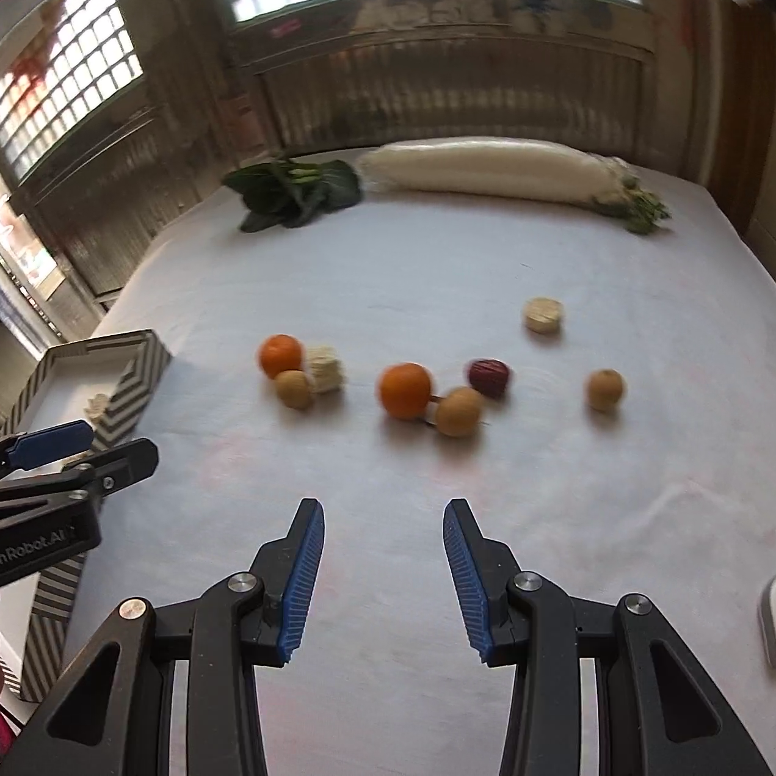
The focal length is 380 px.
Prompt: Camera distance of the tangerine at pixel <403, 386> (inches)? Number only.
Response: 8.0

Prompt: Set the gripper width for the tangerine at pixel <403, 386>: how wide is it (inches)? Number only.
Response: 1.2

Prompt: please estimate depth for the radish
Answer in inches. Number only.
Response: 12.7

